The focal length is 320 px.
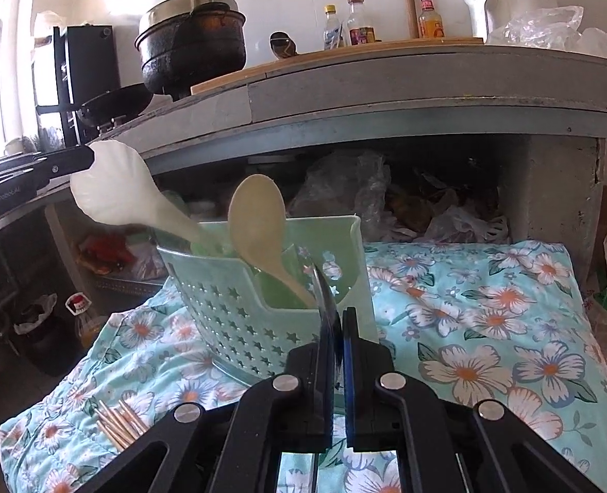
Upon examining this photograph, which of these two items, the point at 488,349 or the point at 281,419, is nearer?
the point at 281,419

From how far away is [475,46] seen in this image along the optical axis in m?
0.267

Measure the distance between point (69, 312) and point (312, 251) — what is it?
1125 mm

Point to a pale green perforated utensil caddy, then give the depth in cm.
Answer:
(247, 315), 21.9 cm

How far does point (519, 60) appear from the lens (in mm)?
252

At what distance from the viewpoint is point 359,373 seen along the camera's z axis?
85 millimetres

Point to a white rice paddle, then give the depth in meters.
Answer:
(107,191), 0.217 meters

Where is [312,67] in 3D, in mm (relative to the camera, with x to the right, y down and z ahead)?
(6, -222, 351)

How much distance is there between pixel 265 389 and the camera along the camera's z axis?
0.077 meters

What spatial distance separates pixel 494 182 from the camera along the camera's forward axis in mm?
556

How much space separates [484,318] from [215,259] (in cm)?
25.8

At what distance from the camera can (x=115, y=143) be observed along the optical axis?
0.716 ft

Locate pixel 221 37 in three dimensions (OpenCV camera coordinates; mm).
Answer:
(-197, -467, 587)

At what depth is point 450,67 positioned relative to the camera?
0.291 meters

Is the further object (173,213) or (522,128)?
(522,128)

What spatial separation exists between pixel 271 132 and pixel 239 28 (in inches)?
16.59

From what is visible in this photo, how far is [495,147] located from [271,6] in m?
0.822

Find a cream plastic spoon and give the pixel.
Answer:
(262, 223)

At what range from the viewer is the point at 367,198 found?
1.968ft

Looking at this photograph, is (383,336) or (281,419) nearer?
(281,419)
